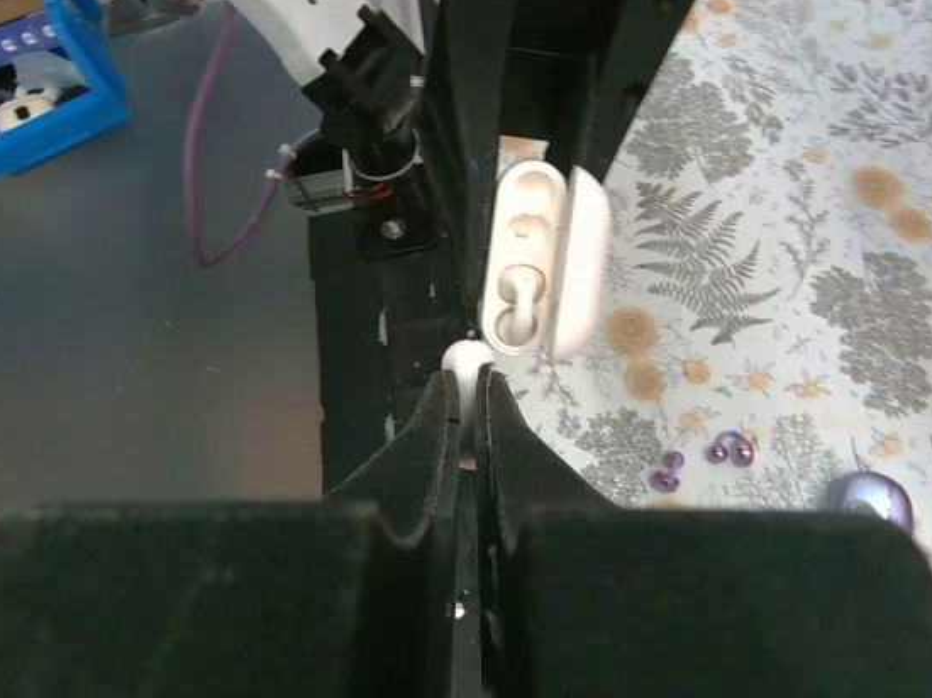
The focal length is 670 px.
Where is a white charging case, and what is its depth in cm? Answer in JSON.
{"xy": [551, 227], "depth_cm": 22.5}
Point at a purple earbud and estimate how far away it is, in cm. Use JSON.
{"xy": [743, 448], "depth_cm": 45.3}
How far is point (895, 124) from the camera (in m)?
0.558
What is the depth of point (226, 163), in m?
0.636
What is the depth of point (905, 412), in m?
0.461
